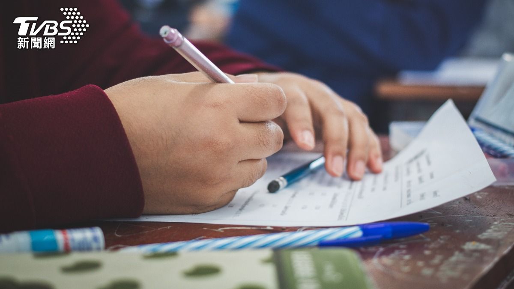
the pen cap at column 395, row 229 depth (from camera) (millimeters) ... 374
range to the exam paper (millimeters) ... 464
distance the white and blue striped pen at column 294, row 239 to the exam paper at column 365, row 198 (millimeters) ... 117
